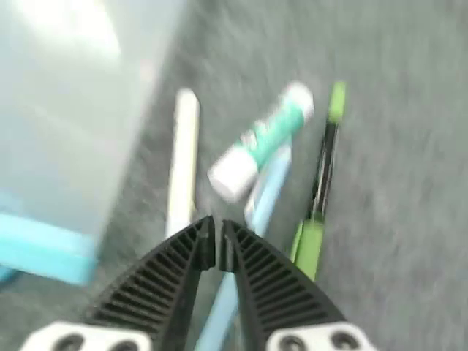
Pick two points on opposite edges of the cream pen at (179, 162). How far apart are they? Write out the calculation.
Real size ≈ 1.4 cm
Opposite edges: (171, 162), (196, 164)
Size in the image = sqrt((196 - 171)^2 + (164 - 162)^2) = 25 px
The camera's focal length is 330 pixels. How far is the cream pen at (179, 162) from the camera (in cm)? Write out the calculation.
Depth = focal length * real size / size in the image = 330 * 1.4 / 25 = 18.5 cm
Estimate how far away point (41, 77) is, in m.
0.171
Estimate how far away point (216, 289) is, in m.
0.176
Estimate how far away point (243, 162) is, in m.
0.181
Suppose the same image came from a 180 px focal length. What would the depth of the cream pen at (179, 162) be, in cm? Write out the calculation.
Depth = focal length * real size / size in the image = 180 * 1.4 / 25 = 10.1 cm
